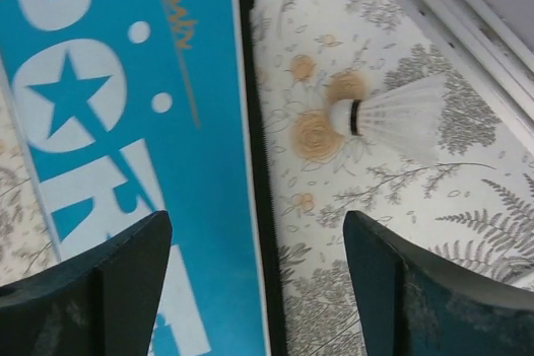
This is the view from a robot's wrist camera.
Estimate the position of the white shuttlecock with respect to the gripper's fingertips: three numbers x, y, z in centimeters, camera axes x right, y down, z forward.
(10.7, -6.0, 14.5)
